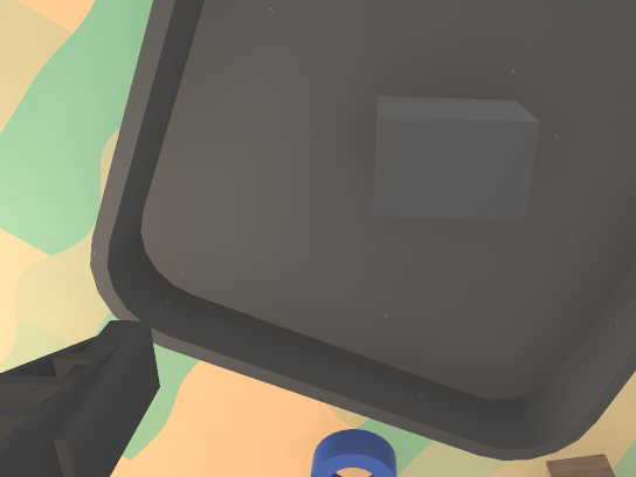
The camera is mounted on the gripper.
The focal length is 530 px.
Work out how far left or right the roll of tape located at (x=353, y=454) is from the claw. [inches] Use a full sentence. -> To line the gripper up with the roll of tape located at (x=353, y=454), it needs to move 1.0 inches to the left.
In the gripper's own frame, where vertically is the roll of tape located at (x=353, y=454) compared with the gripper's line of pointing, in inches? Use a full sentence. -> The up/down move of the end effector in its own frame that lines it up with the roll of tape located at (x=353, y=454) is 7.4 inches down.
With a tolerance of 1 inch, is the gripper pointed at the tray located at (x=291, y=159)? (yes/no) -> no
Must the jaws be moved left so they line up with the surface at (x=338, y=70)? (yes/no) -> yes
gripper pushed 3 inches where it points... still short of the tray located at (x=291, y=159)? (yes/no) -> yes
